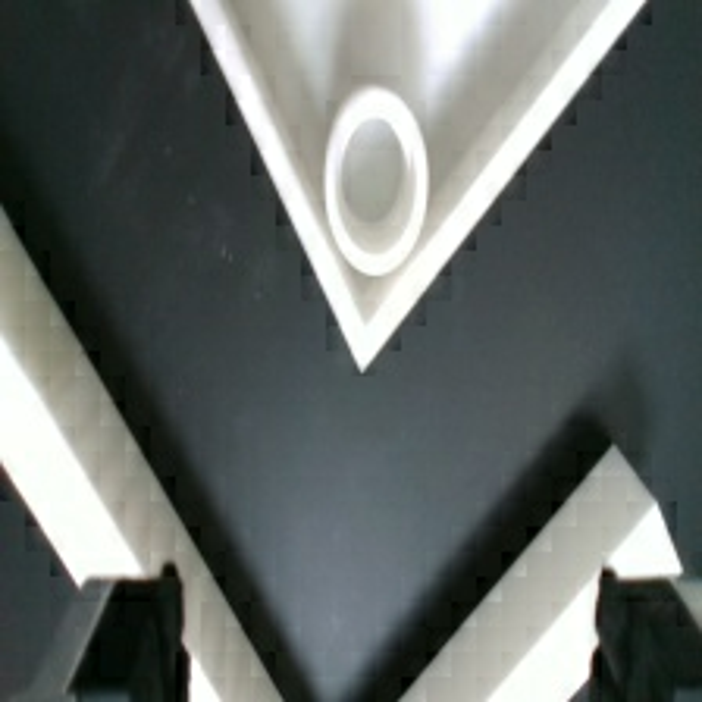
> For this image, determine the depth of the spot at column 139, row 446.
Approximately 19 centimetres
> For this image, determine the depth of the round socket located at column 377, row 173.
Approximately 17 centimetres
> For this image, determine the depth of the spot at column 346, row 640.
Approximately 20 centimetres
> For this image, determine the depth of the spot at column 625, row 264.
Approximately 18 centimetres
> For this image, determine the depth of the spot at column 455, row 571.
Approximately 20 centimetres
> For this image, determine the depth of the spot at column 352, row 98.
Approximately 14 centimetres
